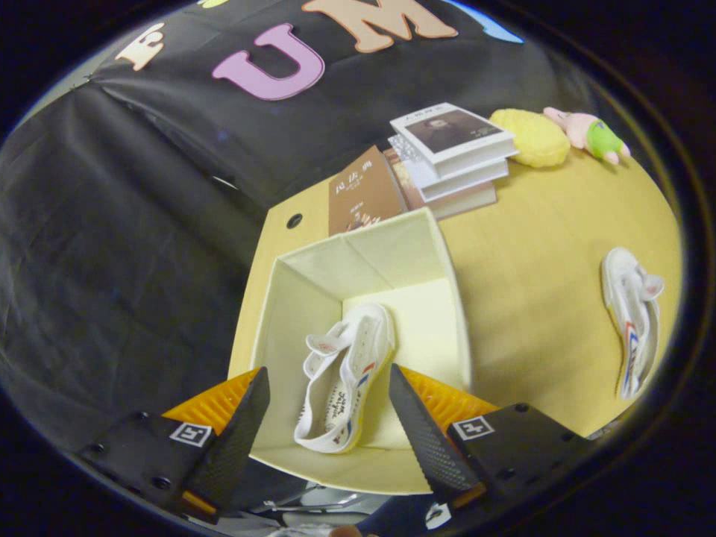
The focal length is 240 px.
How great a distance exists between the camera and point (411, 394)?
0.106 m

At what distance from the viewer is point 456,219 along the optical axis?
40.0 cm

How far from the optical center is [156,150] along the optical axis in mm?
523

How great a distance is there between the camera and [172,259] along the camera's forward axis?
589 millimetres

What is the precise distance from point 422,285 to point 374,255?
105 millimetres

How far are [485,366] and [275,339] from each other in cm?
25.7

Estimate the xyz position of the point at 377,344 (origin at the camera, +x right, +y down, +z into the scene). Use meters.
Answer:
(0.023, 0.099, 0.265)

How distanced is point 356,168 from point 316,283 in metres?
0.366

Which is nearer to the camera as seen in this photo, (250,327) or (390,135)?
(250,327)

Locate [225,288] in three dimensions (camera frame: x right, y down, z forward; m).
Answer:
(-0.451, 0.075, 0.749)

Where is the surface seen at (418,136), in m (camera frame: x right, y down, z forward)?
(0.124, -0.293, 0.403)

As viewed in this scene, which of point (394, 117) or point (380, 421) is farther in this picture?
point (394, 117)

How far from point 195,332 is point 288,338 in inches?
20.97

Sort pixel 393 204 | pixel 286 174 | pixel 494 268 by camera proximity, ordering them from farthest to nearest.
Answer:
pixel 286 174, pixel 393 204, pixel 494 268

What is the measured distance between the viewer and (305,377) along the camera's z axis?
270 millimetres

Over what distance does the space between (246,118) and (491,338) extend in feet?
3.085

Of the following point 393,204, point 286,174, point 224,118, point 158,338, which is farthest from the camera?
point 286,174

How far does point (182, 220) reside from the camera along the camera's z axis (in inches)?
25.90

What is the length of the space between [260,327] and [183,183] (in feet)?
2.476

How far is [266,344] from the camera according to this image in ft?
0.785

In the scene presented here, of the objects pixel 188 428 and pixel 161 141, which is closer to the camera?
pixel 188 428

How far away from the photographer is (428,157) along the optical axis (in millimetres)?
347

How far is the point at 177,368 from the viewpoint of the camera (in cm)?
50.2
